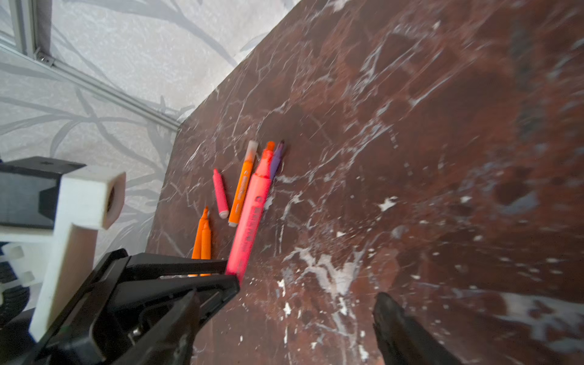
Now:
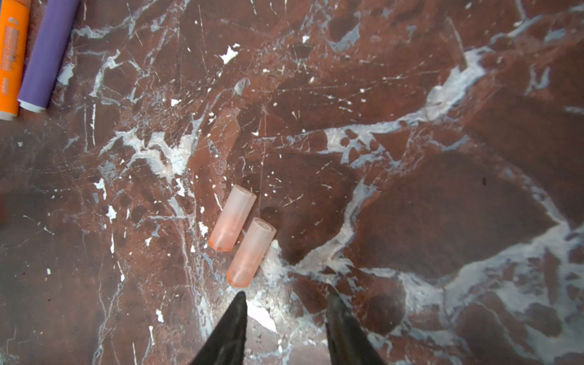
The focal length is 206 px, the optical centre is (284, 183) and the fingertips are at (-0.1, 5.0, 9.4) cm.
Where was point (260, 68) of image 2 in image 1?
[418, 219]
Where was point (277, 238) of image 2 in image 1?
out of view
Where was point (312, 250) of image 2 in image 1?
out of view
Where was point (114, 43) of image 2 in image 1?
[298, 187]
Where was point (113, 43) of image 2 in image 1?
[298, 186]
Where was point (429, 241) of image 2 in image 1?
out of view
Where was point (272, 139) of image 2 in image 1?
[435, 286]
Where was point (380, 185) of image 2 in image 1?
out of view
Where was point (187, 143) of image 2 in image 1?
[349, 269]
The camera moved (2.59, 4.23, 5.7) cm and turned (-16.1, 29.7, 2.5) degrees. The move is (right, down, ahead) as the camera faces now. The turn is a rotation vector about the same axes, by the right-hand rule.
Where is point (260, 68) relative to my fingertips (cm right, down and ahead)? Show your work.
Same point in image 1: (418, 219)
Lens distortion: small, but non-square pixels can throw off triangulation
Estimated depth ~ 13.2 cm
Right of the camera ~ -1.5 cm
Down from the camera ~ -7.0 cm
Offset = (right, down, depth) - fingertips = (-1.5, -7.0, 13.2) - (-0.1, 5.0, 9.4) = (-1.4, -12.0, 3.8) cm
Between the fingers? no
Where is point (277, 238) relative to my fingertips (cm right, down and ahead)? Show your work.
Same point in image 1: out of view, so can't triangulate
Estimated depth ~ 12.5 cm
Right of the camera ~ -0.4 cm
Down from the camera ~ 3.1 cm
Offset = (right, down, depth) - fingertips = (-0.4, 3.1, 12.5) - (-0.1, 5.0, 9.4) = (-0.3, -1.9, 3.1) cm
Between the fingers? no
